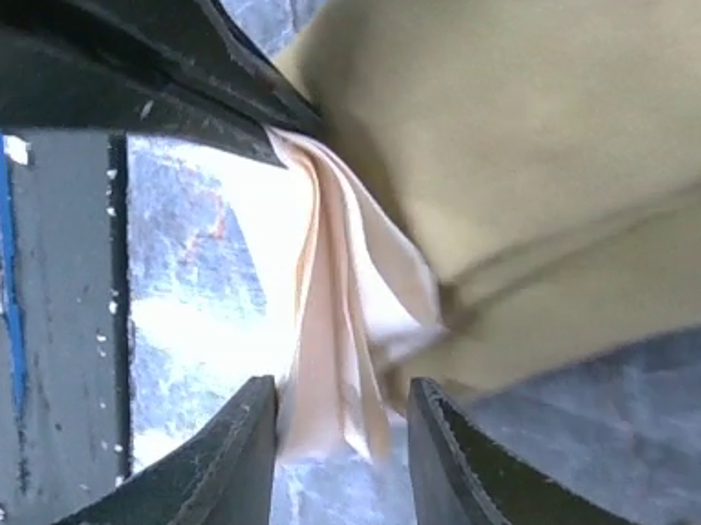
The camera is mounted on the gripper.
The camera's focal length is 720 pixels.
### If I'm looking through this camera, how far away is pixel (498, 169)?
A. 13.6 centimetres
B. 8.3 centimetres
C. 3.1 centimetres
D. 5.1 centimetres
A

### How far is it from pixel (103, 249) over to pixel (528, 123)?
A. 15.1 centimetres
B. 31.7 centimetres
A

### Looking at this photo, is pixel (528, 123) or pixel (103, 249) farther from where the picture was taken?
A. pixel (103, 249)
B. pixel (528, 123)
A

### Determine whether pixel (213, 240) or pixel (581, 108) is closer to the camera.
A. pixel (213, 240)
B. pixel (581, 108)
B

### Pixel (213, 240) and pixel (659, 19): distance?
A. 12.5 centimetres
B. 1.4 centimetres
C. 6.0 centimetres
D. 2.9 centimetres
A

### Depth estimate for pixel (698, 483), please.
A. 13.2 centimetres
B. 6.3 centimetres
A

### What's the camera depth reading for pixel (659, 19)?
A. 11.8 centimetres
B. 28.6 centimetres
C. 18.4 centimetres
A

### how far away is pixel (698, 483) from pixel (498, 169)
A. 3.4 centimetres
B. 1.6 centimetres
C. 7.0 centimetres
C

